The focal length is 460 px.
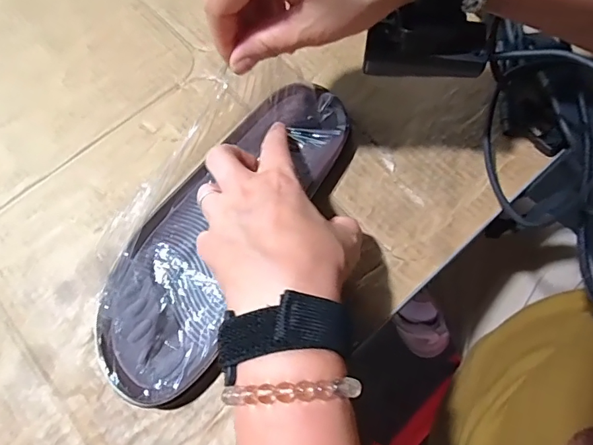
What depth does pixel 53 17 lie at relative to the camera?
0.431 metres

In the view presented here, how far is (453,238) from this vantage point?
33.4 centimetres

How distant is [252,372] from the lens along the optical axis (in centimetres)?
20.5

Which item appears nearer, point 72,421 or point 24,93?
point 72,421

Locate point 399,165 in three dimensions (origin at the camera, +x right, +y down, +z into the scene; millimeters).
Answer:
(81, -45, 360)

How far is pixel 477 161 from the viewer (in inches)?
14.03

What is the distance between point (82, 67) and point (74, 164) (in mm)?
98

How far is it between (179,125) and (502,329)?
1.072ft

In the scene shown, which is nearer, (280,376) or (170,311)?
(280,376)

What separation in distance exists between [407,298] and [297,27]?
0.189 meters

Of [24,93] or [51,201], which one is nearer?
[51,201]

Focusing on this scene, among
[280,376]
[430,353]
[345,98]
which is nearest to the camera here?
[280,376]

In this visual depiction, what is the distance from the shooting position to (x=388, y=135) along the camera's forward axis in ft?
1.209

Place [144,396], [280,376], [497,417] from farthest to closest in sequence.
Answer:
1. [497,417]
2. [144,396]
3. [280,376]

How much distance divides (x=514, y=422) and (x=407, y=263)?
0.420 feet

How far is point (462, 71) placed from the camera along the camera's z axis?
27.2cm

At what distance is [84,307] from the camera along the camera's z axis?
1.070 ft

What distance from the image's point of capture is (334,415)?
0.642 ft

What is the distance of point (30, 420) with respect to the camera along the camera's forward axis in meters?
0.307

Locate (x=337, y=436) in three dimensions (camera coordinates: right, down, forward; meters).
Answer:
(0.017, 0.090, 0.193)

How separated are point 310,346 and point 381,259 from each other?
145 millimetres

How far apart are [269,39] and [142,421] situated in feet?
0.834

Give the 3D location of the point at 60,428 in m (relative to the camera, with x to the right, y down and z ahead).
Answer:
(-0.157, 0.137, 0.304)
